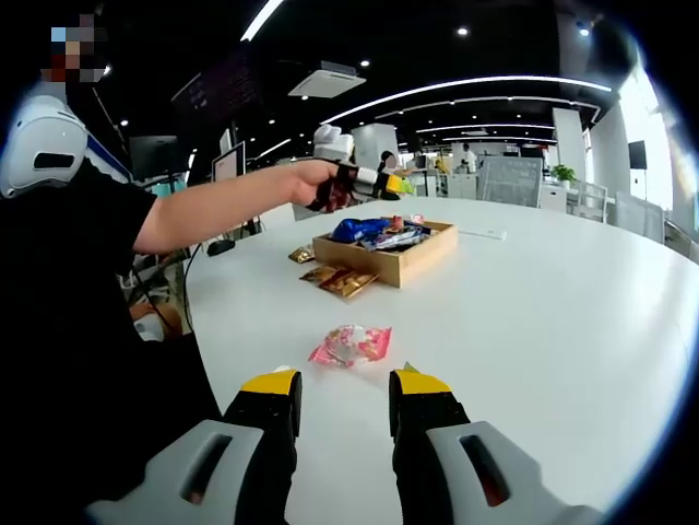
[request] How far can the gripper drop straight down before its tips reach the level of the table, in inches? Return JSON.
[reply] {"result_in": 2.0}
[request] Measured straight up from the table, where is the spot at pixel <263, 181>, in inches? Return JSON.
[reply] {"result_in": 6.6}
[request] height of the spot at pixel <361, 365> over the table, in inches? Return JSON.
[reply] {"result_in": 0.0}
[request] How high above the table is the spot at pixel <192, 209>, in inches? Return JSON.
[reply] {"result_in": 6.1}
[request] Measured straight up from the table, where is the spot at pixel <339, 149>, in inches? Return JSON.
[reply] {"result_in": 8.0}
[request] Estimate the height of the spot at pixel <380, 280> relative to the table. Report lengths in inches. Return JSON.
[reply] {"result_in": 0.0}
